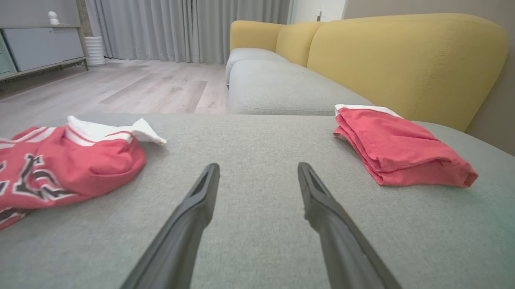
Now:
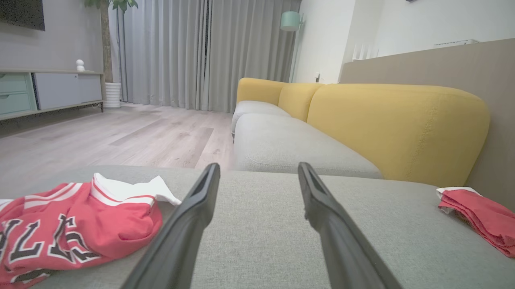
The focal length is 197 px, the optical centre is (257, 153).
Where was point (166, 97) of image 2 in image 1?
[154, 50]
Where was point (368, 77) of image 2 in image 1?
[376, 10]
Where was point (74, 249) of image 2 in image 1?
[44, 186]
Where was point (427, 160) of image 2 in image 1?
[434, 98]
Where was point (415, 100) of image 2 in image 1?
[428, 29]
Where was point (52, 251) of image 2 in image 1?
[18, 189]
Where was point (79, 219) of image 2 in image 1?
[46, 157]
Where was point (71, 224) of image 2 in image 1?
[38, 163]
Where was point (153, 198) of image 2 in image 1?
[131, 134]
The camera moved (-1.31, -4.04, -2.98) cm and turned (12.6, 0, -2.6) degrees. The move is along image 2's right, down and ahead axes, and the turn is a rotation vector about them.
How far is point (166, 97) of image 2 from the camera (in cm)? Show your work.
In image 1: (154, 50)
Lens distortion: small
Without the rotation = (154, 50) rotated by (-12.6, 0, 2.6) degrees = (166, 96)
Disparity in y = 96 − 97 = -1 px, too small to triangulate
Depth ≈ 356.6 cm
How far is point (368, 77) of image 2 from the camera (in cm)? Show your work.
In image 1: (376, 10)
Lens distortion: too large to triangulate
Depth ≈ 147.7 cm
